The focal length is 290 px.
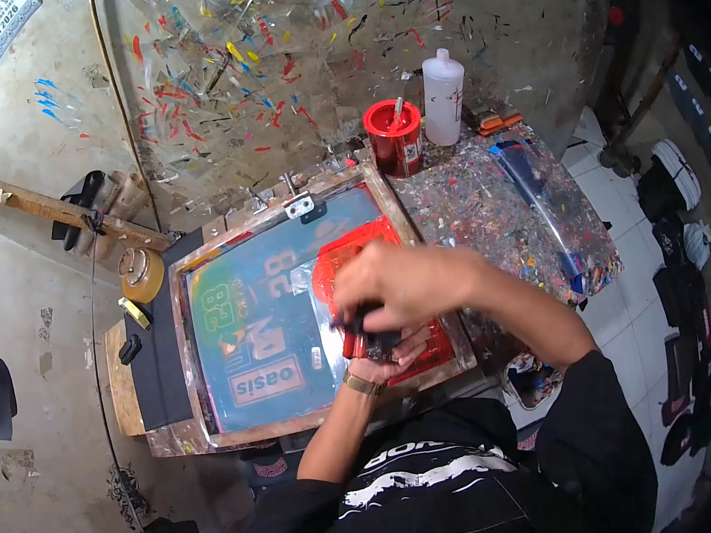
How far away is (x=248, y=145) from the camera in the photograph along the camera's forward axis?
577 mm

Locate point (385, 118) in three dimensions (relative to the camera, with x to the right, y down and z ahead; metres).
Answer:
(0.067, -0.307, 0.539)

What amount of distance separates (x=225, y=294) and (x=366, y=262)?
1.557ft

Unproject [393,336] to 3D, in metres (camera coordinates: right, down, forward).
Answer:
(0.046, 0.082, 0.333)

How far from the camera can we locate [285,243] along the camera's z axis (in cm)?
61.3

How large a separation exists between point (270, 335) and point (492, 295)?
437 mm

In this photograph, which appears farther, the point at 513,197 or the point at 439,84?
the point at 513,197

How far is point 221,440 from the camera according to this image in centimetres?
45.2

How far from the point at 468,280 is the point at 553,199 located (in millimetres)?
474

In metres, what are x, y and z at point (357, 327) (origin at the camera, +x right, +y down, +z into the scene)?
(0.002, 0.063, 0.294)

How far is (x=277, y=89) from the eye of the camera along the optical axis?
477mm

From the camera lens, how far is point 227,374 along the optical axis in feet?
1.76

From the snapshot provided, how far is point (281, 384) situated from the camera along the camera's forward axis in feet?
1.66

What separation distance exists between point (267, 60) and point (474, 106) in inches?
18.91

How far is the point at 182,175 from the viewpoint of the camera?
56.7cm

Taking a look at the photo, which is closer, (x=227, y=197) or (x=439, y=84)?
(x=439, y=84)

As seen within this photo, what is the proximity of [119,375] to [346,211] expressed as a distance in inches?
32.62

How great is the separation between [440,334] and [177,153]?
651 millimetres

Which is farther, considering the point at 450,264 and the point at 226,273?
the point at 226,273

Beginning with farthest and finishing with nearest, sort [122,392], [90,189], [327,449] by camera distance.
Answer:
[122,392] > [90,189] > [327,449]

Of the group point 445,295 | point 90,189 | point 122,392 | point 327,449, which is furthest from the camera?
point 122,392

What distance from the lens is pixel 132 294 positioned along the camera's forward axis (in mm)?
628

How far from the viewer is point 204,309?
600 millimetres
